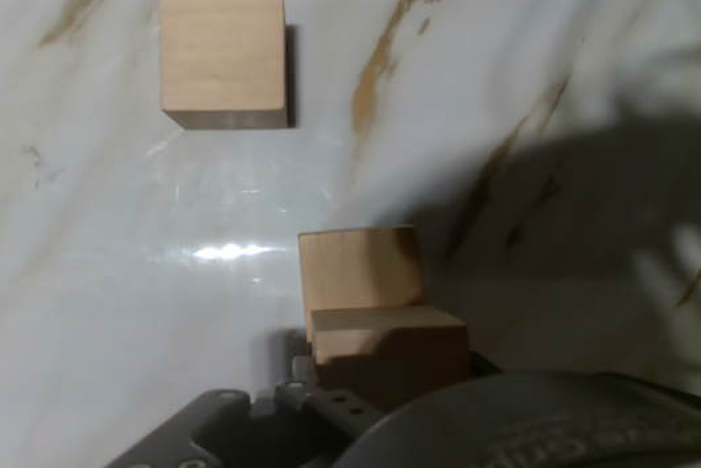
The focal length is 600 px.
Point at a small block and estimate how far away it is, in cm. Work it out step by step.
Position in the image: (361, 272)
Opposite edges: (302, 286), (421, 275)
Apparent span = √((421 - 302)² + (286 - 275)²) = 120 px
Real span ≈ 4.7 cm
Depth = focal length · real span / apparent span = 600 · 4.7 / 120 = 23.5 cm
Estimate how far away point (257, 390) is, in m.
0.288
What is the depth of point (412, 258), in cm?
23.7
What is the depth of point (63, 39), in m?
0.292
